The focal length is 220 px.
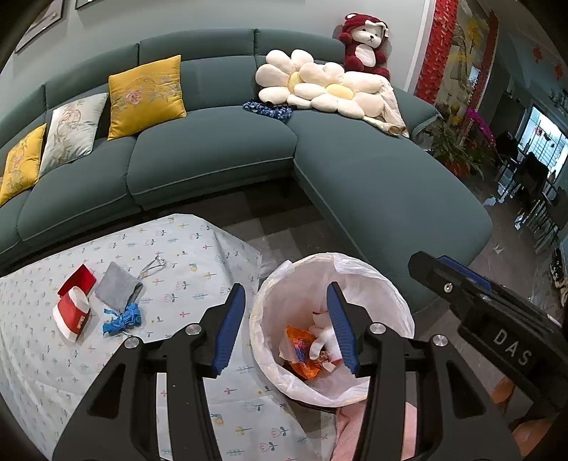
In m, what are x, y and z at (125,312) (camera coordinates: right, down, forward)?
(-0.261, 0.133, 0.268)

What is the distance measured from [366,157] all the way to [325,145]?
166 millimetres

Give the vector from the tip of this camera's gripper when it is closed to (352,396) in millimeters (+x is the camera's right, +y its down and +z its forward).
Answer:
(91, 190, 91)

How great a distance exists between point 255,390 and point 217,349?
23.7 centimetres

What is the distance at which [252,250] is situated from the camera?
56.6cm

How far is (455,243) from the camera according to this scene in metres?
0.55

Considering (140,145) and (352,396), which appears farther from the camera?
(140,145)

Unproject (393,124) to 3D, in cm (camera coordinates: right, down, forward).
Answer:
(53.6, -52.5, 89.9)

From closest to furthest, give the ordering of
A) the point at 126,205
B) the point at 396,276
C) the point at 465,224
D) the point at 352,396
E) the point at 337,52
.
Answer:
the point at 352,396
the point at 396,276
the point at 465,224
the point at 126,205
the point at 337,52

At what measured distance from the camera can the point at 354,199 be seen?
24.88 inches

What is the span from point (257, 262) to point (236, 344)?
29.3 centimetres

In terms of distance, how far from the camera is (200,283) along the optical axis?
0.34m

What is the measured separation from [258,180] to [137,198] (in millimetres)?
515

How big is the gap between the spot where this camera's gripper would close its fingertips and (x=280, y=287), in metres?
0.23

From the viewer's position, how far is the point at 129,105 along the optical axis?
0.72 meters

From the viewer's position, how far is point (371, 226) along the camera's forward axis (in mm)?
581

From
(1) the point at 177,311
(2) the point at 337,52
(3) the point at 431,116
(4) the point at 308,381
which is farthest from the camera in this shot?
(2) the point at 337,52

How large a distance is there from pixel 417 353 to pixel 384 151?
897mm

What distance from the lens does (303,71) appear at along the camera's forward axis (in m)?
1.06

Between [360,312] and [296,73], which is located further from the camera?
[296,73]

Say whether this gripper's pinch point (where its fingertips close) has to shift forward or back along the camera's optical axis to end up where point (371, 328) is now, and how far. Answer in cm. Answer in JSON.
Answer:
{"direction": "back", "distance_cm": 5.4}

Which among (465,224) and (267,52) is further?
(267,52)

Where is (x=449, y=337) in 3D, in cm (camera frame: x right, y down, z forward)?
(76.6, 49.9, 71.3)

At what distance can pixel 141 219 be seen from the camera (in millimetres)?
844

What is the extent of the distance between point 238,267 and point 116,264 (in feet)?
0.88

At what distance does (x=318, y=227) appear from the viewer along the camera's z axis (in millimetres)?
1062

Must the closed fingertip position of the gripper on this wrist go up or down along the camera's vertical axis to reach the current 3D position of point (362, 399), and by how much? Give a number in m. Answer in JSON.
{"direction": "down", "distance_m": 0.195}
